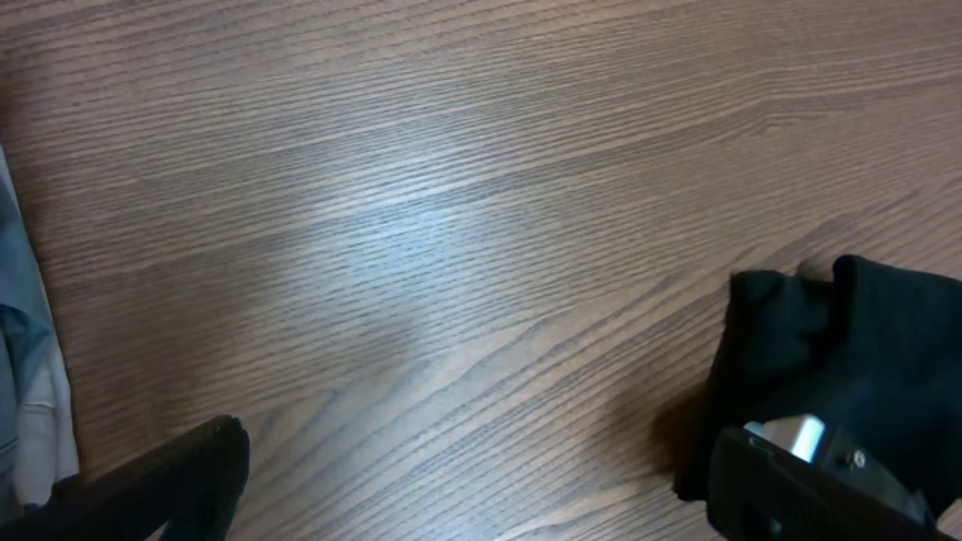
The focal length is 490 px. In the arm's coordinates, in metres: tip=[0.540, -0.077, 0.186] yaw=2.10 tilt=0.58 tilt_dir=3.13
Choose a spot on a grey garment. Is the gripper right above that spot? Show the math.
Grey garment: pixel (27, 338)
Spot straight below the gripper: (372, 340)
Offset right in the picture ~ -0.140 m
Offset up in the picture ~ 0.009 m
Picture right, in the arm's axes = (cos(yaw), sin(yaw)) = (cos(2.10), sin(2.10)) = (-0.505, 0.863)
Picture up, in the arm's axes = (-sin(yaw), cos(yaw)) = (-0.863, -0.505)
Move = offset right * picture right + offset up * picture up = -0.140 * (-0.505, 0.863) + 0.009 * (-0.863, -0.505) = (0.063, -0.125) m
Goal = tip + move = (0.540, -0.077) + (0.063, -0.125) = (0.603, -0.202) m
Length of the move = sqrt(0.063**2 + (-0.125)**2) = 0.140 m
Lined up (within 0.02 m)? 0.140 >= 0.02, so no
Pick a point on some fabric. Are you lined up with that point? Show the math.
Fabric: pixel (839, 352)
Spot straight below the gripper: (372, 340)
Offset right in the picture ~ 0.307 m
Offset up in the picture ~ -0.013 m
Picture right, in the arm's axes = (cos(yaw), sin(yaw)) = (cos(2.10), sin(2.10)) = (-0.505, 0.863)
Picture up, in the arm's axes = (-sin(yaw), cos(yaw)) = (-0.863, -0.505)
Move = offset right * picture right + offset up * picture up = 0.307 * (-0.505, 0.863) + (-0.013) * (-0.863, -0.505) = (-0.144, 0.272) m
Goal = tip + move = (0.540, -0.077) + (-0.144, 0.272) = (0.396, 0.195) m
Length of the move = sqrt((-0.144)**2 + 0.272**2) = 0.308 m
Lined up (within 0.02 m)? 0.308 >= 0.02, so no
